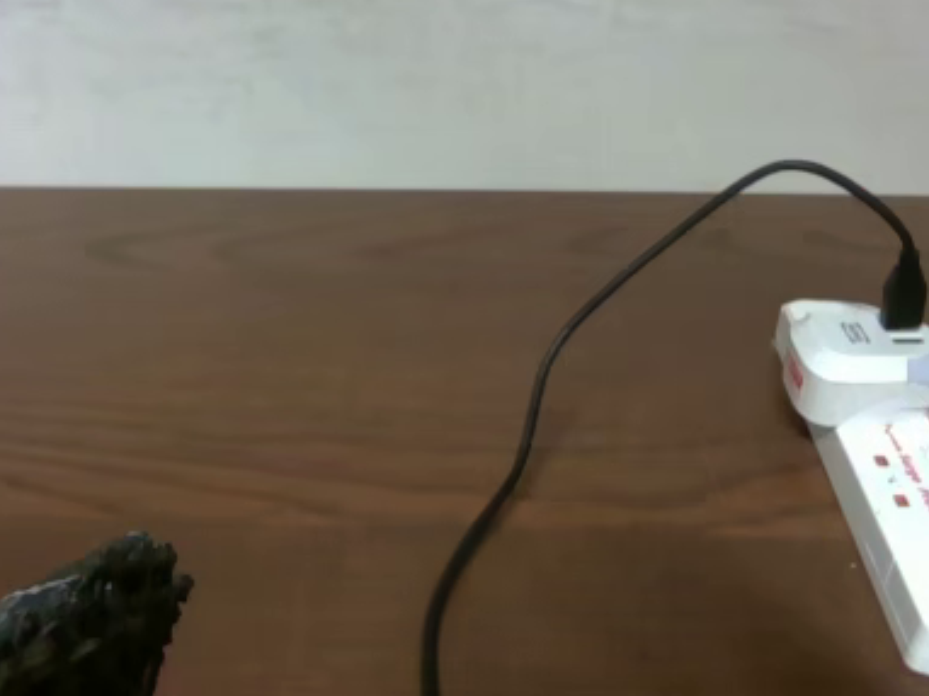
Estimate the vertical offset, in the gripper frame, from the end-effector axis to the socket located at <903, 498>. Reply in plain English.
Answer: For the arm to point straight at the socket located at <903, 498>, its up/down shift in the gripper's own frame is 108 millimeters down.
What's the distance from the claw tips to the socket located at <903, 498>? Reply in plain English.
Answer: The separation between the fingertips and the socket located at <903, 498> measures 232 millimeters.
